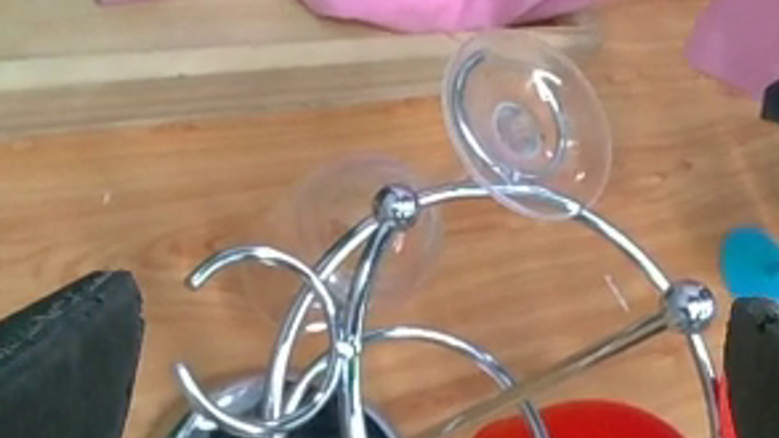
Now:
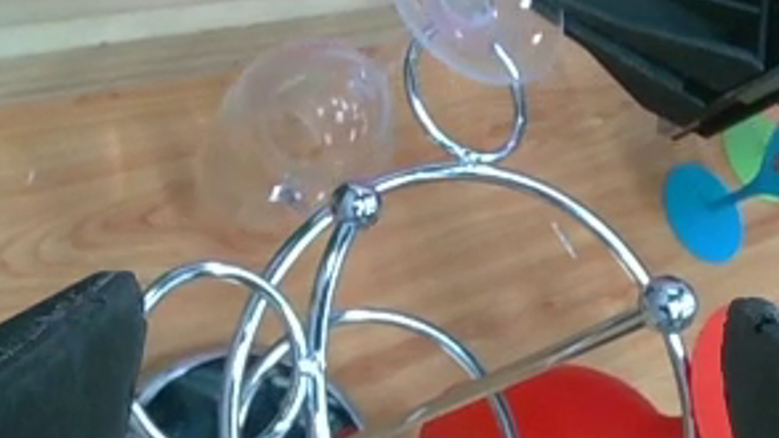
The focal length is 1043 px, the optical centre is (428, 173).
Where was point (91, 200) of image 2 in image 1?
[161, 224]
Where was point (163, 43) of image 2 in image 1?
[238, 79]
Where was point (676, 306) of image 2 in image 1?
[695, 307]
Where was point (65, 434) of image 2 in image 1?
on the gripper
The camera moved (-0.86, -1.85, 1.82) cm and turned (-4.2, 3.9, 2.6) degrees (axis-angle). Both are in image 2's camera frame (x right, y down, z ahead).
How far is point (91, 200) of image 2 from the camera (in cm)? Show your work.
Match in image 1: (161, 224)
Lens distortion: small
With the camera's turn undone = (161, 224) rotated by (4.2, -3.9, -2.6) degrees = (85, 162)
Parallax in y = 162 - 200 = -38 px
Pixels from centre = 162 - 173 = -11 px
Depth = (focal length * move down - pixels from centre * move ahead) / parallax = (1043 * (-1.85) - (-11) * 1.82) / (-38) = (-1929.55 - (-20.02)) / (-38) = -1909.53 / (-38) = 50.3 cm
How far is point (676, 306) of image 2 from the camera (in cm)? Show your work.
Match in image 1: (695, 307)
Lens distortion: small
With the camera's turn undone = (695, 307) rotated by (4.2, -3.9, -2.6) degrees = (623, 218)
Parallax in y = 218 - 306 = -88 px
Pixels from centre = 218 - 173 = 45 px
Depth = (focal length * move down - pixels from centre * move ahead) / parallax = (1043 * (-1.85) - 45 * 1.82) / (-88) = (-1929.55 - 81.9) / (-88) = -2011.45 / (-88) = 22.9 cm
